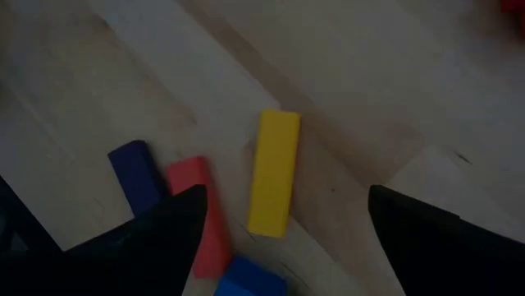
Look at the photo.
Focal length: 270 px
In my own camera frame, to point at the yellow bar near (280, 122) I have to go up.
Measured sideways from the fingers, the position of the red block near (189, 172) is 0.059 m to the left.
In the pointing direction, the distance still to close between the jaws and the red block near (189, 172) is 0.060 m.
